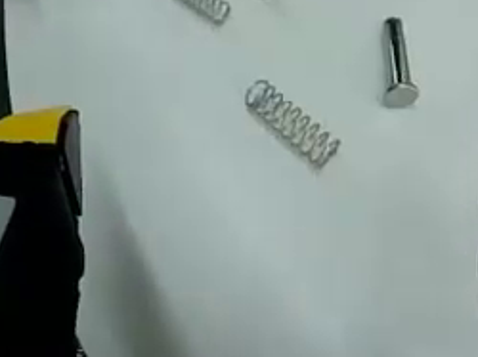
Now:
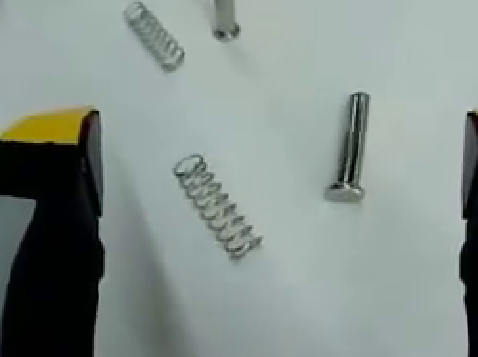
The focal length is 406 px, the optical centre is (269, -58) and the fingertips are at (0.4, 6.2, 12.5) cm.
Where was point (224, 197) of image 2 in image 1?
[297, 112]
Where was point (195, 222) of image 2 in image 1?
[269, 142]
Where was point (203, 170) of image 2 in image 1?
[273, 94]
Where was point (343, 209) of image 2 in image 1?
[399, 112]
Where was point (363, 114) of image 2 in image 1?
[400, 33]
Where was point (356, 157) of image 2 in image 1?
[403, 65]
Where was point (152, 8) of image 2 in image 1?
out of view
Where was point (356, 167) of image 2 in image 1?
[405, 70]
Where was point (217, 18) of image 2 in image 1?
out of view
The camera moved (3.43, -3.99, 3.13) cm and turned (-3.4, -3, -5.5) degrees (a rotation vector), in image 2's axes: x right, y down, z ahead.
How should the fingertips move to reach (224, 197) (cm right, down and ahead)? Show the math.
Match in image 1: (297, 112)
Lens distortion: too large to triangulate
Estimated depth ≈ 15.8 cm
Right of the camera ≈ -2.0 cm
Down from the camera ≈ 11.7 cm
From the fingertips = (right, down, depth) − fingertips = (-2.0, 11.7, 15.8) − (0.4, 6.2, 12.5) = (-2.4, 5.5, 3.3) cm
Between the fingers? no
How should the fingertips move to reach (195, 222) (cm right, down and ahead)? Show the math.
Match in image 1: (269, 142)
Lens distortion: too large to triangulate
Estimated depth ≈ 14.6 cm
Right of the camera ≈ -3.2 cm
Down from the camera ≈ 12.4 cm
From the fingertips = (right, down, depth) − fingertips = (-3.2, 12.4, 14.6) − (0.4, 6.2, 12.5) = (-3.6, 6.2, 2.1) cm
Between the fingers? no
